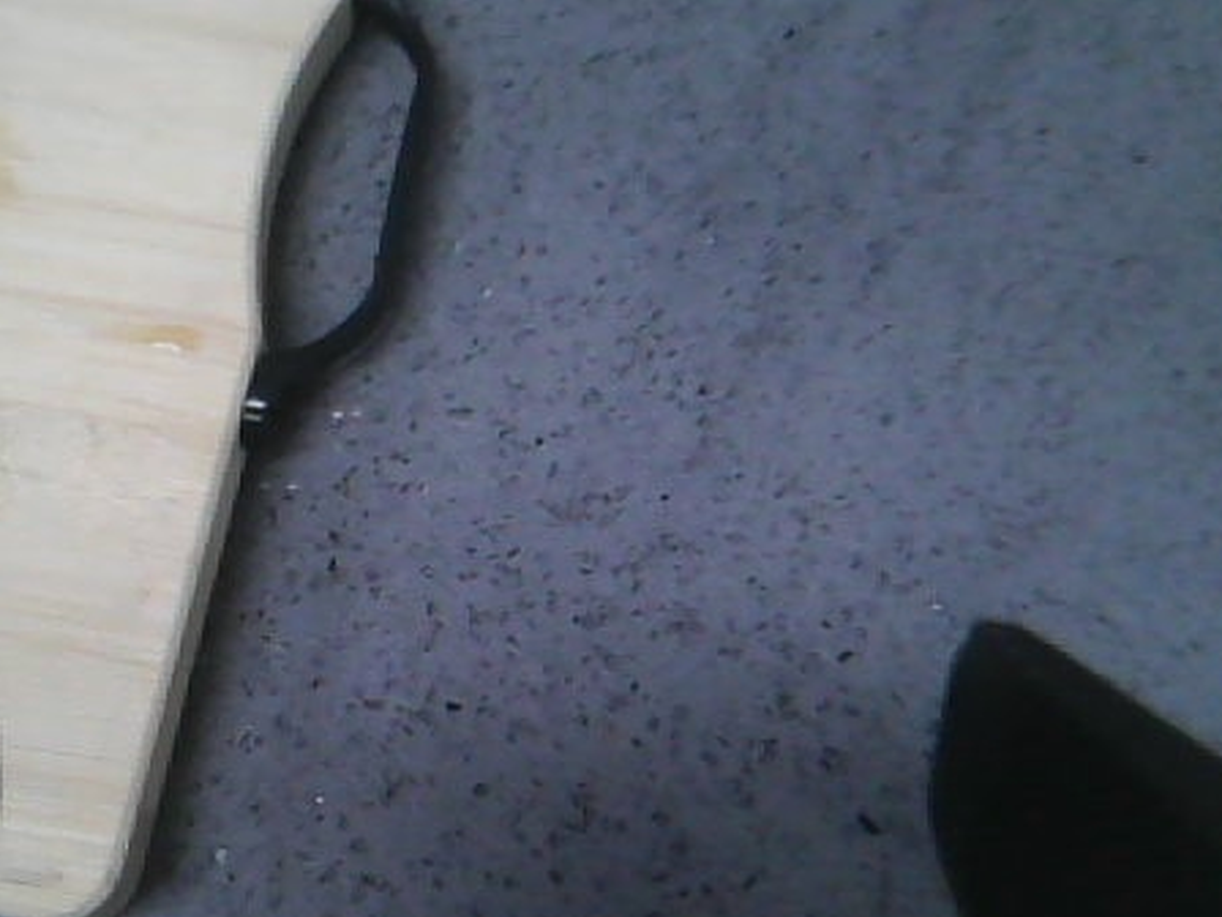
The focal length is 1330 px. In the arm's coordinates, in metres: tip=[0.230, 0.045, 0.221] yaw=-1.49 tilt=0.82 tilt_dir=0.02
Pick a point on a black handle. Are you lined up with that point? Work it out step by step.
Black handle: pixel (293, 369)
Where the gripper would land if lowered straight down: (457, 862)
Error right in the picture ≈ -0.028 m
Error up in the picture ≈ 0.081 m
Picture right, in the arm's axes = (cos(yaw), sin(yaw)) = (cos(-1.49), sin(-1.49)) = (0.081, -0.997)
Picture up, in the arm's axes = (-sin(yaw), cos(yaw)) = (0.997, 0.081)
Move = error right × picture right + error up × picture up = -0.028 × (0.081, -0.997) + 0.081 × (0.997, 0.081) = (0.078, 0.034) m
Goal = tip + move = (0.230, 0.045) + (0.078, 0.034) = (0.308, 0.079) m
Distance to move = √(0.078² + 0.034²) = 0.085 m
Lined up (within 0.02 m)? 0.085 ≥ 0.02, so no
